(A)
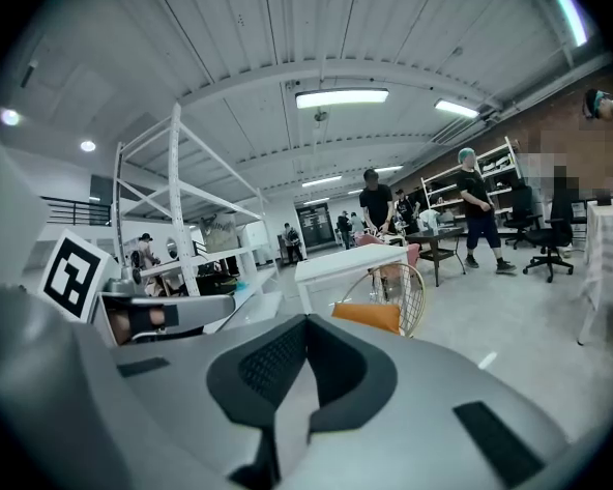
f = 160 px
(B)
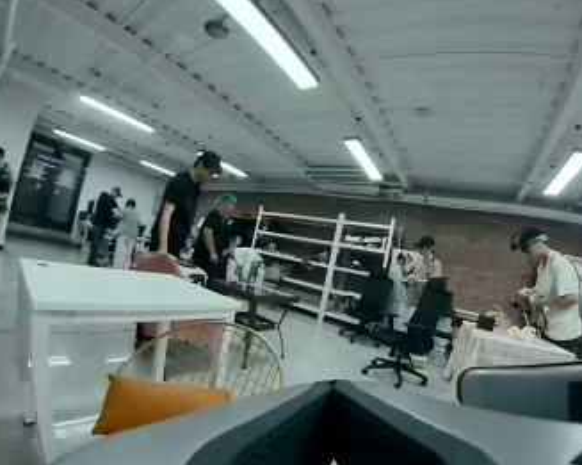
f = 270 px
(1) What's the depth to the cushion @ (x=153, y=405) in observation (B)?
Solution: 2.0 feet
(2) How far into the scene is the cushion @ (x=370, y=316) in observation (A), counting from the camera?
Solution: 2.3 feet
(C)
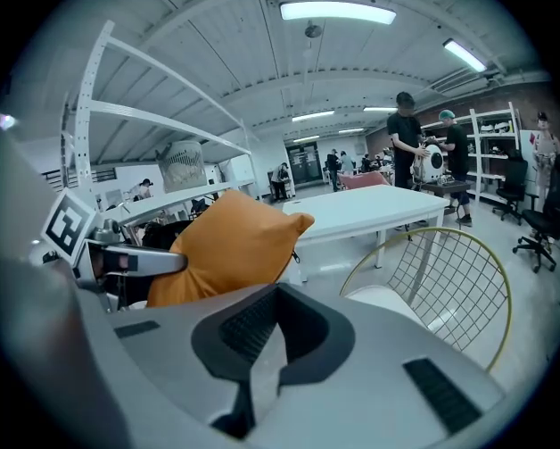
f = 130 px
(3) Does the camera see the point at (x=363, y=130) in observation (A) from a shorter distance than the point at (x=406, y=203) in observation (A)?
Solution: yes
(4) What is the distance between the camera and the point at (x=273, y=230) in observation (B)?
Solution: 19.2 feet
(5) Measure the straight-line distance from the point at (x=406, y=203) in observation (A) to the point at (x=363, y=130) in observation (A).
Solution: 6.2 feet
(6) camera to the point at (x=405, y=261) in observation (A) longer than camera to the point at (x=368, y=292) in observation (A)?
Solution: no
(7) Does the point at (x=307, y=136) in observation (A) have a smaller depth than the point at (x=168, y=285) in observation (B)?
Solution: no
